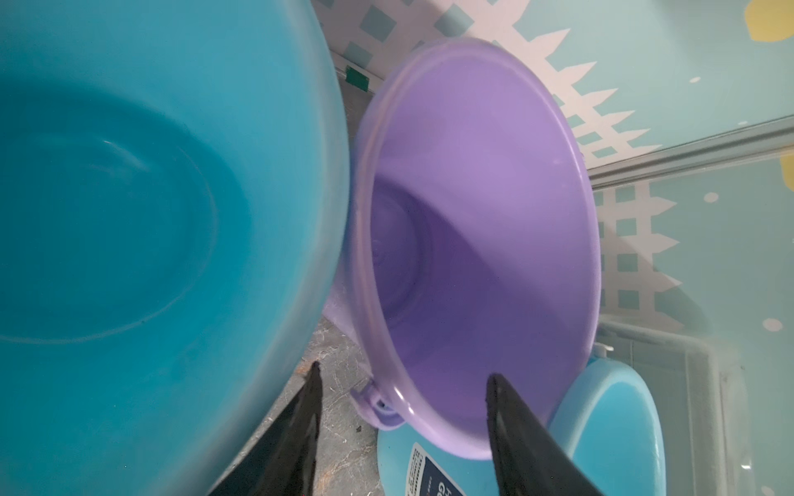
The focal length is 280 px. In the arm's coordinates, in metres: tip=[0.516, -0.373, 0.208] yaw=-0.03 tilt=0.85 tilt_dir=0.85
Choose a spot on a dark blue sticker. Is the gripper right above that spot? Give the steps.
Dark blue sticker: at (434, 470)
Spot straight below the gripper: (385, 389)
Error right in the picture: about 0.084 m
Error up in the picture: about -0.086 m
Picture right, in the arm's axes = (cos(yaw), sin(yaw)) = (cos(-0.03), sin(-0.03)) = (1.000, -0.030)
Picture up, in the arm's axes = (-sin(yaw), cos(yaw)) = (0.030, 1.000)
Move = error right * picture right + error up * picture up = 0.084 * (1.000, -0.030) + (-0.086) * (0.030, 1.000) = (0.081, -0.089) m
Target = tip + move = (0.516, -0.373) + (0.081, -0.089) = (0.597, -0.462) m
Distance to move = sqrt(0.081^2 + (-0.089)^2) = 0.120 m
Lined up (within 0.02 m)? 0.120 >= 0.02, so no
